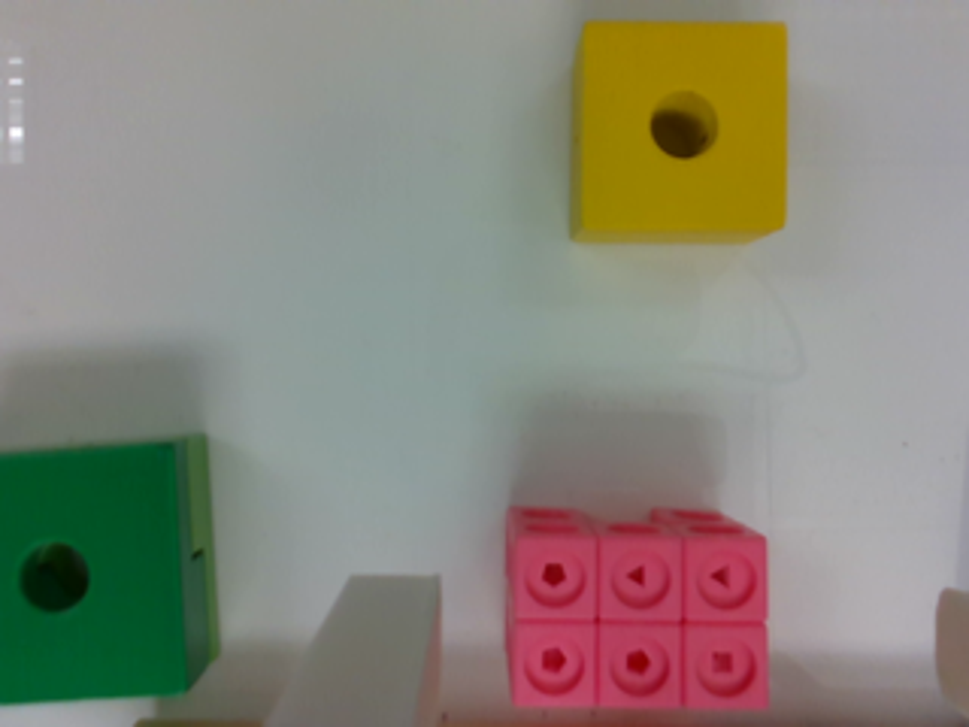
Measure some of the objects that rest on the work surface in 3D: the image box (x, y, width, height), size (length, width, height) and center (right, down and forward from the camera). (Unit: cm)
1. pink block: [506, 509, 91, 112]; [2.1, 2.0, 3.7]; [1.6, 4.8, 23.3] cm
2. yellow cube: [572, 21, 215, 221]; [5.1, 5.0, 2.8]; [4.7, -5.6, 23.8] cm

